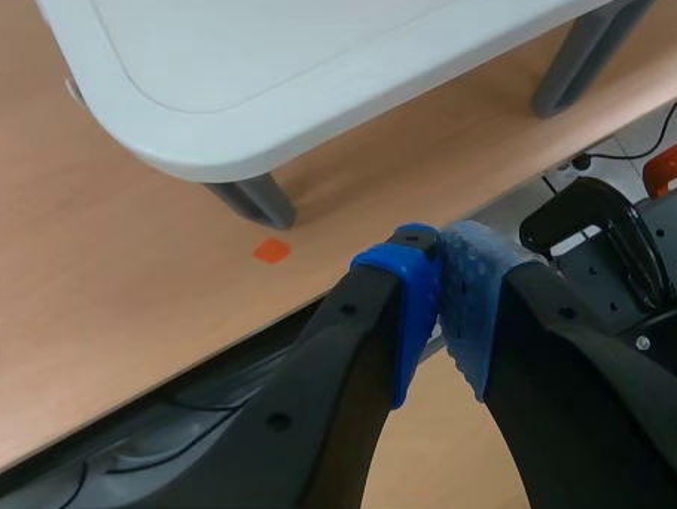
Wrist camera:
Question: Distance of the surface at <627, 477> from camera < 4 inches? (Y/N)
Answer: Y

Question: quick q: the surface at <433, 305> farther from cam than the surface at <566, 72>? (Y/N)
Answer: N

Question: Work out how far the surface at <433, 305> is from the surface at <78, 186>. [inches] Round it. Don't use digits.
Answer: seventeen inches

